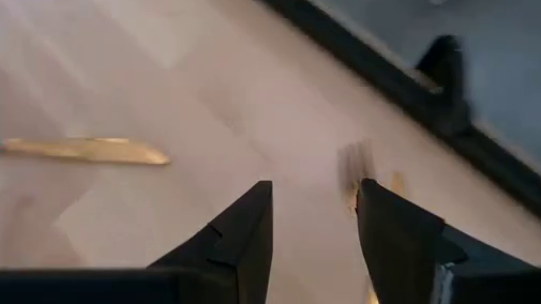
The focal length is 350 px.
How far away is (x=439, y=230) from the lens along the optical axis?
7.1 centimetres

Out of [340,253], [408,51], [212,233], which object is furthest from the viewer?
[408,51]

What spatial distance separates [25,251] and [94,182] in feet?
0.213

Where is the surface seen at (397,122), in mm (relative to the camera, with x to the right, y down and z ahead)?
(98, -23, 264)

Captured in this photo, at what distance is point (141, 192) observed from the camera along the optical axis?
0.260 metres

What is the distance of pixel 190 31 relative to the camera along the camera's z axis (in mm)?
296

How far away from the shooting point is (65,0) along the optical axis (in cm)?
31.0

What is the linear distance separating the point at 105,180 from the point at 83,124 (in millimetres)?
51

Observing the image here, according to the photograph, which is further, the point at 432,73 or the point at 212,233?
the point at 432,73

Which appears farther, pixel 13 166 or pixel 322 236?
pixel 13 166

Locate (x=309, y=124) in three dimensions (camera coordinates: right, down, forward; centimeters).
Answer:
(3.0, -2.1, 26.7)

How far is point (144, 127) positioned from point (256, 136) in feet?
0.289

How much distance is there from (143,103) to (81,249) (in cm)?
11.6

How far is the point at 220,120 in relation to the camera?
272 mm

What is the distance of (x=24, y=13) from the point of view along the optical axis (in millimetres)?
309

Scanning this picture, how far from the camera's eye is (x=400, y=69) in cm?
26.2

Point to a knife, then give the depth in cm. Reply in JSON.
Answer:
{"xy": [80, 150], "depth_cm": 26.9}

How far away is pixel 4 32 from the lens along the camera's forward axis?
30.4cm
